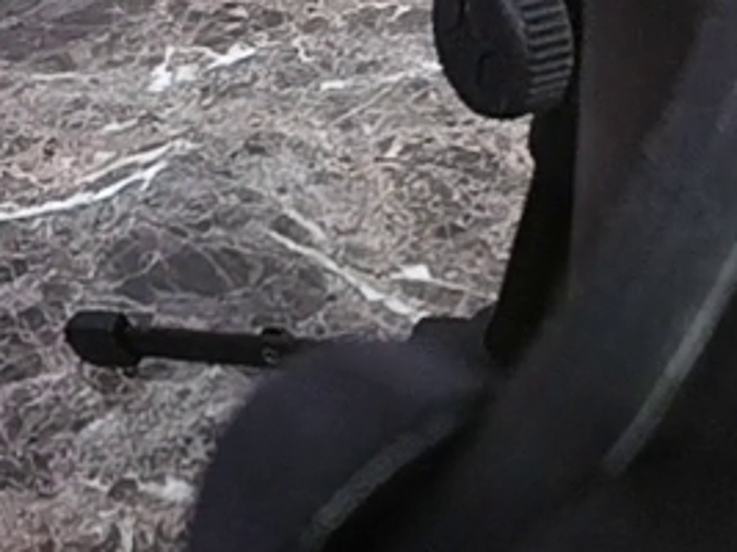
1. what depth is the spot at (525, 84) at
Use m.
It's about 0.121 m away.
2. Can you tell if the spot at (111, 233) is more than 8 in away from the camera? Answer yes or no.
Yes
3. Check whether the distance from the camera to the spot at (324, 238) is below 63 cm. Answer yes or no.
Yes
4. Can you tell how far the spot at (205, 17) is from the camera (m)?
That's 0.366 m.
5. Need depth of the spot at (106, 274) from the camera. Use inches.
The depth is 11.0 in.
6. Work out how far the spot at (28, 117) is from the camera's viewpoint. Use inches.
Estimated at 12.7 in.
